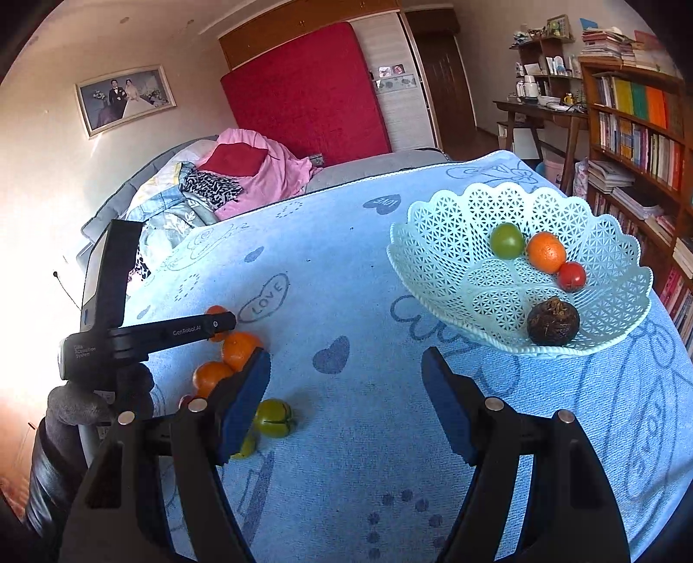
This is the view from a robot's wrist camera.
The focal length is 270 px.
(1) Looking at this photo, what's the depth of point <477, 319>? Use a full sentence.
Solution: The depth of point <477, 319> is 18.1 cm.
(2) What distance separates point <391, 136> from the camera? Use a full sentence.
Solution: Point <391, 136> appears at a camera distance of 285.1 cm.
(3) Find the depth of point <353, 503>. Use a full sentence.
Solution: Point <353, 503> lies at roughly 11.7 cm from the camera.
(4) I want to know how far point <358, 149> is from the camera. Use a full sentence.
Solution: The z-distance from the camera to point <358, 149> is 277.9 cm.
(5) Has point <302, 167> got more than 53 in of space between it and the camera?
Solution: yes
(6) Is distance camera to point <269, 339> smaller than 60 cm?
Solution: yes
